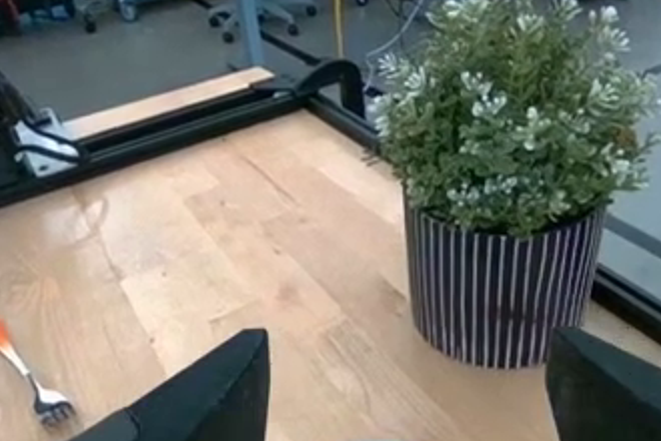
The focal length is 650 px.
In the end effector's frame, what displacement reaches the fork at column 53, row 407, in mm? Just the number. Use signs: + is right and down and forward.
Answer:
[-206, +202, +268]
